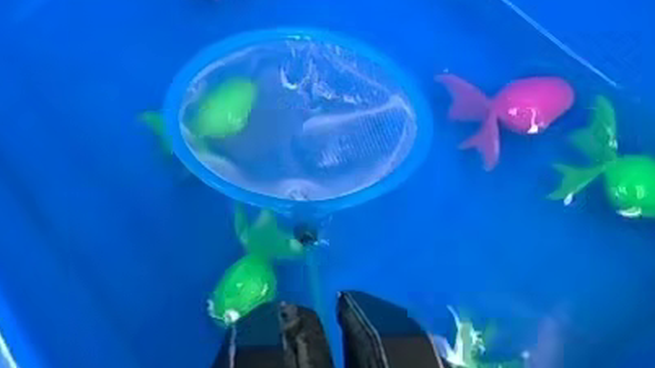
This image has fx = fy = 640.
quick one: does the green fish at pixel <224, 111> move right or left to get to the tiny plastic toy fish at pixel <641, 184>?
A. right
B. left
A. right

which way does the pink toy fish at pixel <528, 103> need to move to get to the tiny plastic toy fish at pixel <641, 184>? left or right?
A. right
B. left
A. right

Say whether the tiny plastic toy fish at pixel <641, 184> appears up or down from the pink toy fish at pixel <528, 103> in the image.
A. up
B. down
B. down

In the image, is the green fish at pixel <224, 111> down or up with respect to the tiny plastic toy fish at pixel <641, 184>?
A. up
B. down
A. up

Estimate the width of the green fish at pixel <224, 111>: is it above 3 centimetres?
A. Yes
B. No
B. No

